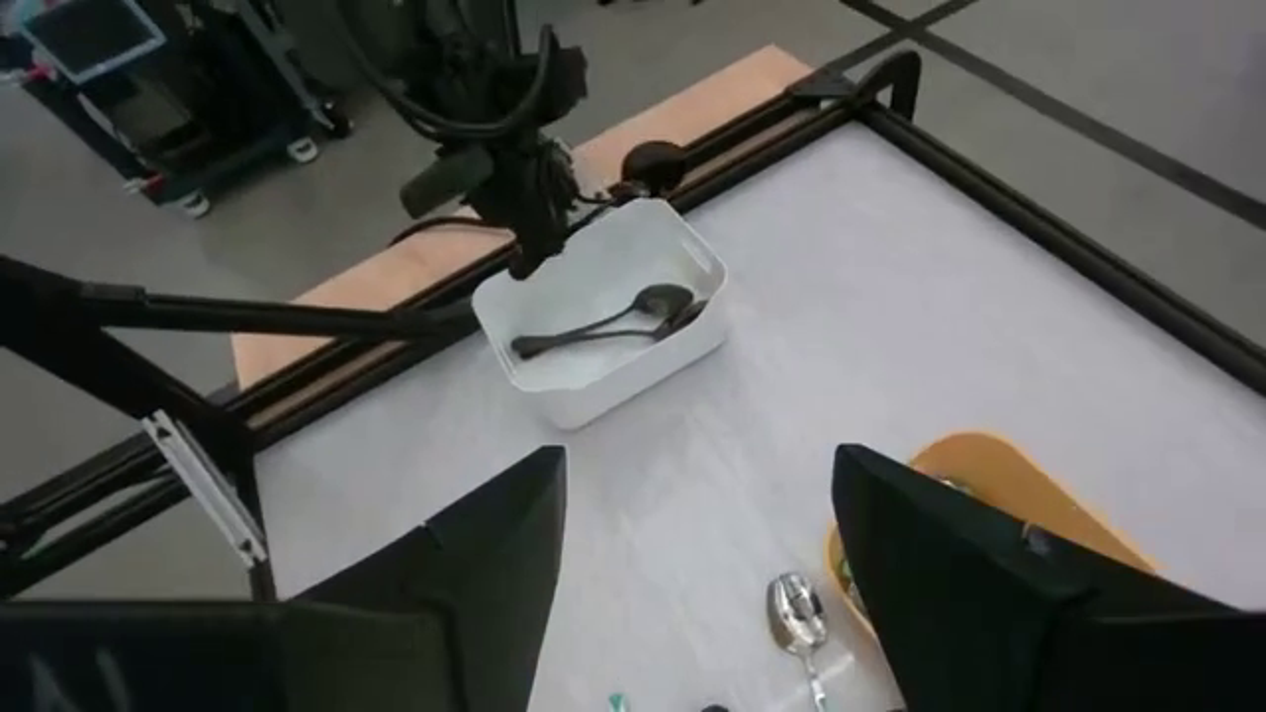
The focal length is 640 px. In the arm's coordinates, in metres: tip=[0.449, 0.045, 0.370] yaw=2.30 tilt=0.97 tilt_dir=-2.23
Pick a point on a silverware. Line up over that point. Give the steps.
Silverware: pixel (794, 604)
Spot straight below the gripper: (800, 700)
Offset right in the picture ≈ 0.004 m
Offset up in the picture ≈ 0.055 m
Picture right, in the arm's axes = (cos(yaw), sin(yaw)) = (cos(2.30), sin(2.30)) = (-0.666, 0.746)
Picture up, in the arm's axes = (-sin(yaw), cos(yaw)) = (-0.746, -0.666)
Move = offset right * picture right + offset up * picture up = 0.004 * (-0.666, 0.746) + 0.055 * (-0.746, -0.666) = (-0.044, -0.034) m
New position = tip + move = (0.449, 0.045) + (-0.044, -0.034) = (0.405, 0.011) m
Length of the move = sqrt((-0.044)^2 + (-0.034)^2) = 0.056 m
Lined up to begin with (within 0.02 m)? 0.056 >= 0.02, so no
